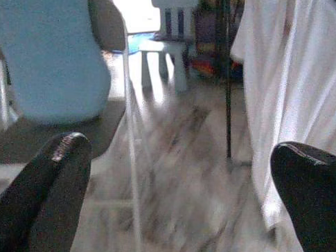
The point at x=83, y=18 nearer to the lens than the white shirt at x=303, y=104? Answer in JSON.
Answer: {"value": false}
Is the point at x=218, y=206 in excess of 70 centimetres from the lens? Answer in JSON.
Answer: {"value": true}
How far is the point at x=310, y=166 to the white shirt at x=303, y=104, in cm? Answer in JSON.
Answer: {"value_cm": 51.8}
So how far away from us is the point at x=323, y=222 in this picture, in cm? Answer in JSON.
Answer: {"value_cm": 7.3}
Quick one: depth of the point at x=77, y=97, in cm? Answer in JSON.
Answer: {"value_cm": 82.2}
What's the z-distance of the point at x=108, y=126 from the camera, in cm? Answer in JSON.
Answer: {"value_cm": 82.9}
